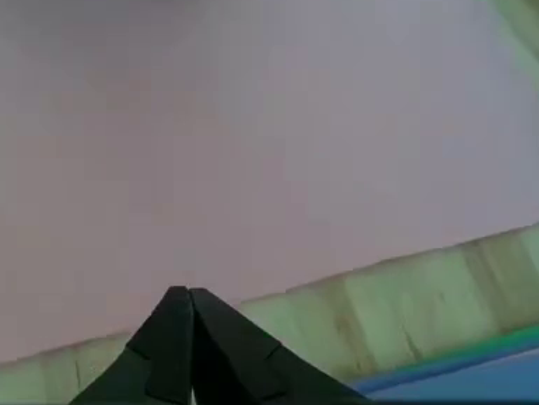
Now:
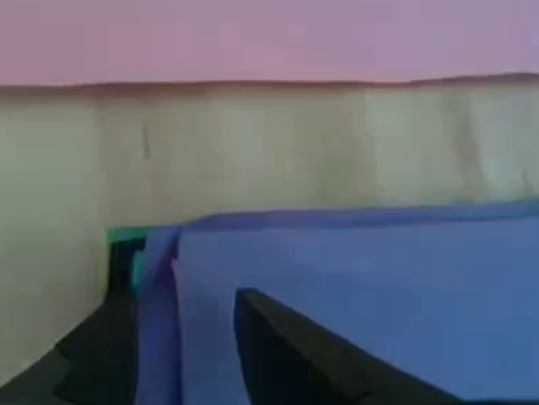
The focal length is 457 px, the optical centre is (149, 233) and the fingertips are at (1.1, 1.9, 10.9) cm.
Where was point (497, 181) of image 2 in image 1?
[381, 352]
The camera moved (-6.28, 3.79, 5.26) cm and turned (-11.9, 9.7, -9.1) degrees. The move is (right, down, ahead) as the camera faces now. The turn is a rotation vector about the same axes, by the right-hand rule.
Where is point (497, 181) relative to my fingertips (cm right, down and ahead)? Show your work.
Same point in image 1: (381, 352)
Lens distortion: small
Without the rotation = (381, 352) rotated by (11.9, -9.7, 9.1) degrees = (272, 276)
Shift in x = 272 - 497 = -225 px
Pixels from centre = 272 - 149 = 123 px
Depth = (focal length · move right - pixels from centre · move ahead) / shift = (457 · (-6.28) - 123 · 5.26) / (-225) = (-2869.96 - 646.98) / (-225) = -3516.94 / (-225) = 15.6 cm
Right of the camera = (x - centre x) · depth / focal length = (497 - 149) · 15.6 / 457 = 11.9 cm
Down from the camera = (y - centre y) · depth / focal length = (181 - 233) · 15.6 / 457 = -1.8 cm
Offset = (right, down, depth) - fingertips = (11.9, -1.8, 15.6) - (1.1, 1.9, 10.9) = (10.8, -3.7, 4.7) cm
Between the fingers? no
